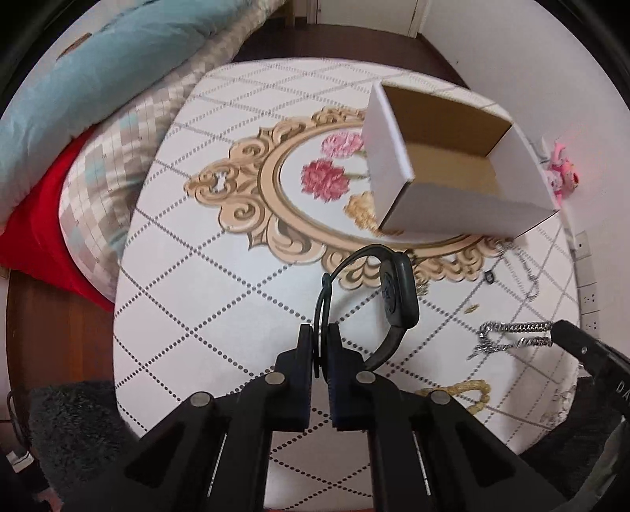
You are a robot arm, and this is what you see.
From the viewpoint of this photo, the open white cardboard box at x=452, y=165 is 22 cm away.
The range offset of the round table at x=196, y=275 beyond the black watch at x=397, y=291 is 8 cm.
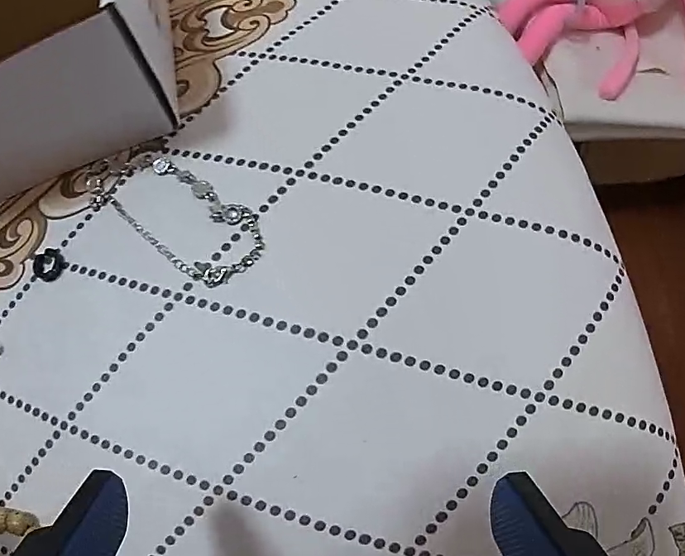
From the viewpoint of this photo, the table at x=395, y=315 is 16 cm away.
